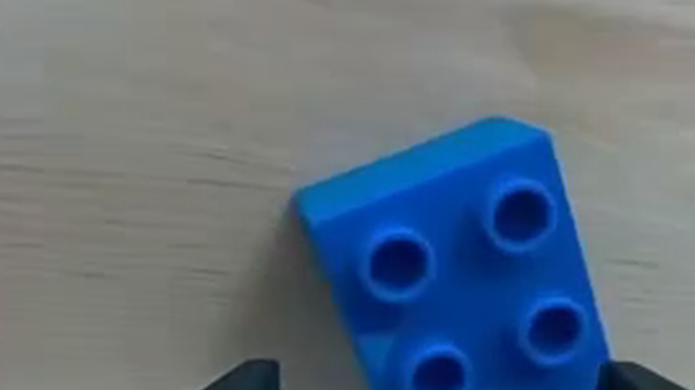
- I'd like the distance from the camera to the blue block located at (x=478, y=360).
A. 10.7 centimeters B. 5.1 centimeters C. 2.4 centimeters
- A
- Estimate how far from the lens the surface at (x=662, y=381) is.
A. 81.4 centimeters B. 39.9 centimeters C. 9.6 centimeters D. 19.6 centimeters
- C
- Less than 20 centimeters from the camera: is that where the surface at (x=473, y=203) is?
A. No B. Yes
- B
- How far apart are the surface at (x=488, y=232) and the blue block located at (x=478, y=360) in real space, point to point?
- 1.8 centimeters.
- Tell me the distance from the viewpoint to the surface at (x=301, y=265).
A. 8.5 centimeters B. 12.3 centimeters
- B
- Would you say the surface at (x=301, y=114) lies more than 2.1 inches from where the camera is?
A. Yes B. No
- A
